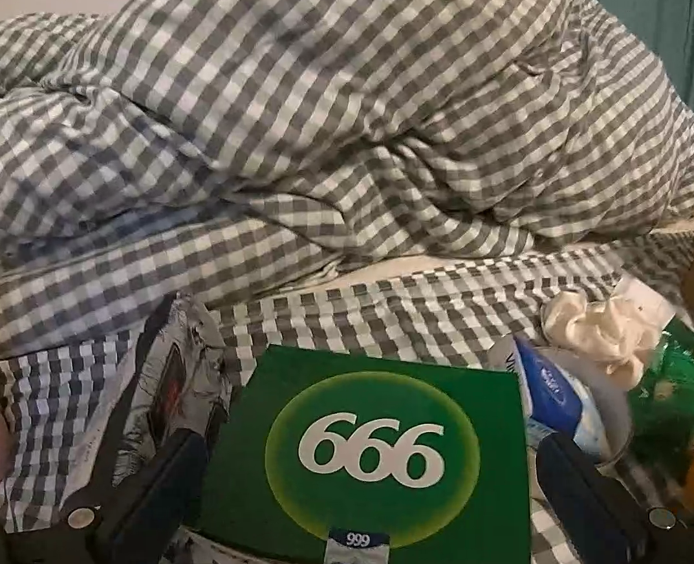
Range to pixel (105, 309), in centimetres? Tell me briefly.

It's about 22.4 cm away.

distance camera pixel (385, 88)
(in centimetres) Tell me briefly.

The camera is 25.0 cm from pixel (385, 88).

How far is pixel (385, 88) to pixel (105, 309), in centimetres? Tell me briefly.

Somewhere around 23.5 cm.

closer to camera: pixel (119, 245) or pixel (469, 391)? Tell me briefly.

That would be pixel (469, 391).

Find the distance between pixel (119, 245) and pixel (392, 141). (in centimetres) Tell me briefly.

approx 20.9 cm

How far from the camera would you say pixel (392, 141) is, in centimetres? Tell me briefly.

29.3 cm from the camera.

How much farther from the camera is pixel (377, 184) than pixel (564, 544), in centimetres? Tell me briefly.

by 16.9 cm

